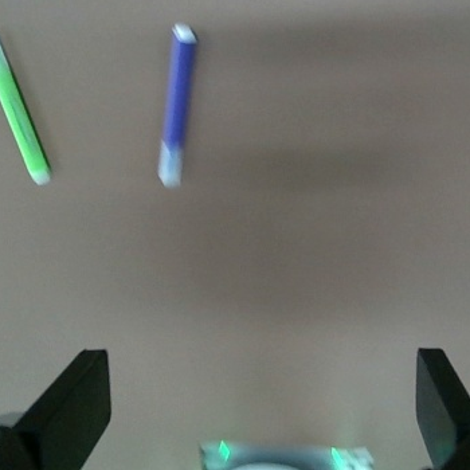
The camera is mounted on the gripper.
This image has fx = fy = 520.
> which way in the cam pic up or down so the jaws face the green pen at (4, 83)
Return JSON.
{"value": "up"}
> What lateral correction lines the TCP up with the purple pen at (183, 40), in mm? Return JSON. Use signs: + is right.
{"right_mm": -76}
> Compared with the jaws, is the green pen at (4, 83) on the left or the right? Return JSON.
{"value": "left"}
> Measured only along the gripper's pointing direction, how far away from the fingertips is the green pen at (4, 83), in mm? Return JSON.
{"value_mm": 261}
